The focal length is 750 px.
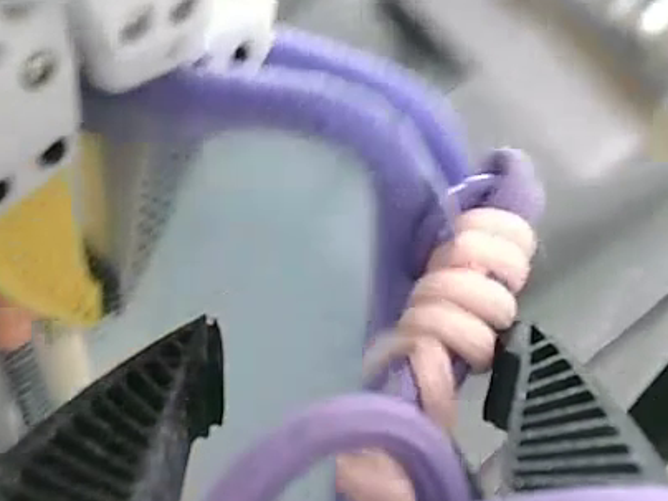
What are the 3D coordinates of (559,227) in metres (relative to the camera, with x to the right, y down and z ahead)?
(0.205, -0.022, 0.702)

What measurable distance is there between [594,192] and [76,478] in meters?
0.654

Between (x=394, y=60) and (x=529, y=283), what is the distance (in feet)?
0.826

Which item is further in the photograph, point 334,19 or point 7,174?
point 334,19

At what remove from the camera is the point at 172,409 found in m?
0.110

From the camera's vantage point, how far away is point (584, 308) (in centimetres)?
70.5

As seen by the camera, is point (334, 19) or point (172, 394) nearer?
point (172, 394)

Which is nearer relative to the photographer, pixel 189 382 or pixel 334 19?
pixel 189 382

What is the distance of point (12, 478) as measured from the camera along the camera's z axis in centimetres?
8.9

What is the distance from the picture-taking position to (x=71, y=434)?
9.8 cm

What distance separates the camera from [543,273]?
72.8cm

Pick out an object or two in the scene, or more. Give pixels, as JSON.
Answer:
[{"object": "pink cord", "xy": [457, 305]}]

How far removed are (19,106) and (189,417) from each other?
53 mm

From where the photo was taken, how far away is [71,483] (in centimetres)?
9.1

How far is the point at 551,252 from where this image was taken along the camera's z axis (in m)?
0.717

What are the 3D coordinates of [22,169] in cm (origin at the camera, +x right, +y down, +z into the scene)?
(-4.8, -1.2, 11.1)

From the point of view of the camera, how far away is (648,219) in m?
0.686
